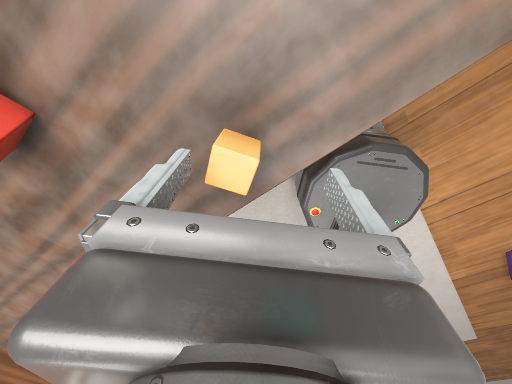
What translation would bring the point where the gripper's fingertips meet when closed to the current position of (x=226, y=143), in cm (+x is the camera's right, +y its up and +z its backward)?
(-2.8, 2.2, -0.3)

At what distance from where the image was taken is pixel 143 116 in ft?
0.638

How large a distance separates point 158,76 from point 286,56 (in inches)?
4.44

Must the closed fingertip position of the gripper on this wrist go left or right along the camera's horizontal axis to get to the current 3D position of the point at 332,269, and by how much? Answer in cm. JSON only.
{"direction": "right", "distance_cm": 2.2}

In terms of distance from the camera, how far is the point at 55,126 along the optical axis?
0.670ft

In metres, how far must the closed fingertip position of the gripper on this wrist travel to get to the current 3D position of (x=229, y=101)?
0.074

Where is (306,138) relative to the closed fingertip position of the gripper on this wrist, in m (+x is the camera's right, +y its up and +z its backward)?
(0.048, 0.035, -0.036)

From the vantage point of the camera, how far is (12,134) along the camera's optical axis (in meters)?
0.177

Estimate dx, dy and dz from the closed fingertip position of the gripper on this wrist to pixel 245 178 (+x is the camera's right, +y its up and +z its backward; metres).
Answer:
(-0.012, -0.007, -0.007)

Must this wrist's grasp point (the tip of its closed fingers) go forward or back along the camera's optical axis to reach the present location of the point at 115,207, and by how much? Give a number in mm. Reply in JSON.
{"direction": "back", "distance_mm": 75}

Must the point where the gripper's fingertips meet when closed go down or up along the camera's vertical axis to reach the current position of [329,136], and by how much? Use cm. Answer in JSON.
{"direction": "up", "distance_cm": 3.7}

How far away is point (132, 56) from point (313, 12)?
15.1 centimetres

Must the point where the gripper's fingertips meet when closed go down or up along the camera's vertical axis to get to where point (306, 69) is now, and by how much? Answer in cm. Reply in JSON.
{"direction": "up", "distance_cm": 8.5}

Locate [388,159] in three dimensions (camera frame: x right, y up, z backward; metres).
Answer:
(0.491, 0.120, -0.731)

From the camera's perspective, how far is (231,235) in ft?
0.231

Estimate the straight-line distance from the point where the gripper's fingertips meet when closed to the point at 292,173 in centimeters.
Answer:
6.9

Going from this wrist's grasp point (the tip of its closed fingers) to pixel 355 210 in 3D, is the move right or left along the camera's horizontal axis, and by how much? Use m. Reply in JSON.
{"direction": "right", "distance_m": 0.055}

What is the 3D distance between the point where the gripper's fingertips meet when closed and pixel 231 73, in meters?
0.088

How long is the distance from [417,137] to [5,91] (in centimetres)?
126.5

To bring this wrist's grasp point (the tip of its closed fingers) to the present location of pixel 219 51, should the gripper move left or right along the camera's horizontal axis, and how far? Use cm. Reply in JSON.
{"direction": "left", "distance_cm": 3.3}
